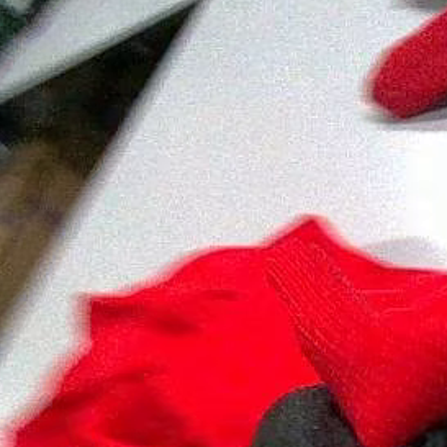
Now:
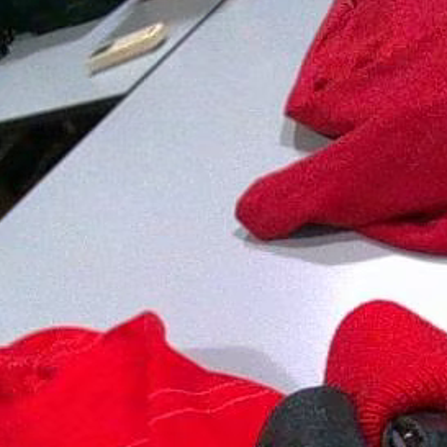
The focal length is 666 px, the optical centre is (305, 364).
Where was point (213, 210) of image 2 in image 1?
[344, 97]
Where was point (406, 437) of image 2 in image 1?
on the gripper
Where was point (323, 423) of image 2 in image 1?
on the gripper
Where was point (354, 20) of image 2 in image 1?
out of view
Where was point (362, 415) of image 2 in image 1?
on the gripper
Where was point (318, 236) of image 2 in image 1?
out of view
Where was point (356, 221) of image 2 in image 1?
out of view
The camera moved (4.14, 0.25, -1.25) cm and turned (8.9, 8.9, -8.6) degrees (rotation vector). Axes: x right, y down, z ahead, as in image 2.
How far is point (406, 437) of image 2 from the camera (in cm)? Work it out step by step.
Match in image 1: it moves with the camera, so can't triangulate
Estimated depth ≈ 7.8 cm
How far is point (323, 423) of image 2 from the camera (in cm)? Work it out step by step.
Match in image 1: it moves with the camera, so can't triangulate
Estimated depth ≈ 8.0 cm
